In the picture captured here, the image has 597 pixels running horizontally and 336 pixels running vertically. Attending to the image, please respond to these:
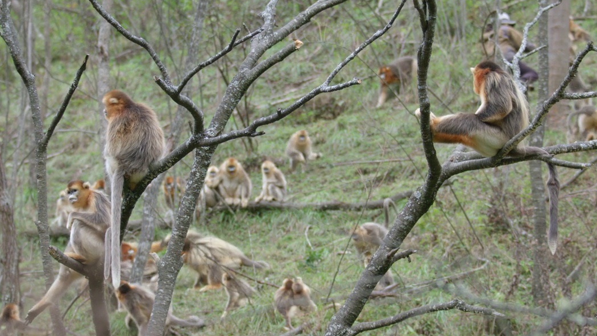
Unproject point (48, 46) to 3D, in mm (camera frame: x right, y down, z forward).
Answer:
(-4082, -1974, 20280)

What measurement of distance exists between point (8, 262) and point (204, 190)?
661 centimetres

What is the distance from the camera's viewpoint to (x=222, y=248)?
16.8 meters

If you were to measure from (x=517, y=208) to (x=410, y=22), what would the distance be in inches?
393

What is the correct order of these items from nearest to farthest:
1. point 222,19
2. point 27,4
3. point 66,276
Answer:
point 66,276, point 27,4, point 222,19

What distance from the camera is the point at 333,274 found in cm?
1494

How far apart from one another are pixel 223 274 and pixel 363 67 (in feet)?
30.9

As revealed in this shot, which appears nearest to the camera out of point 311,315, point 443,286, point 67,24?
point 443,286

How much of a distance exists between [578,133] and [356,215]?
3.52 m

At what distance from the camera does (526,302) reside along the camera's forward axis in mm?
13088

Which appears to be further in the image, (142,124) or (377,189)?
(377,189)

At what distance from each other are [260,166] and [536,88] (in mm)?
5291

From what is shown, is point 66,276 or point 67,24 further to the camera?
point 67,24

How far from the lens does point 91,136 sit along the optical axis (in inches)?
1054

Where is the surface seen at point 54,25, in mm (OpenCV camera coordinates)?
(-6427, -3756, 32744)

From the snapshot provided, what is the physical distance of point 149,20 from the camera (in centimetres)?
2794

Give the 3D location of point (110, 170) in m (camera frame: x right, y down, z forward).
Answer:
(-1.49, 0.02, 9.84)

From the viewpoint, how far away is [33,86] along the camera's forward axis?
7.06m

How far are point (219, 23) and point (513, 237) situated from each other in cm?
914

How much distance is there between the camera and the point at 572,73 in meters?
5.46

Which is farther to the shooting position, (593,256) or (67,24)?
(67,24)

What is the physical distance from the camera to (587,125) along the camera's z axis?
17974mm

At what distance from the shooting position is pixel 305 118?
25.9 meters
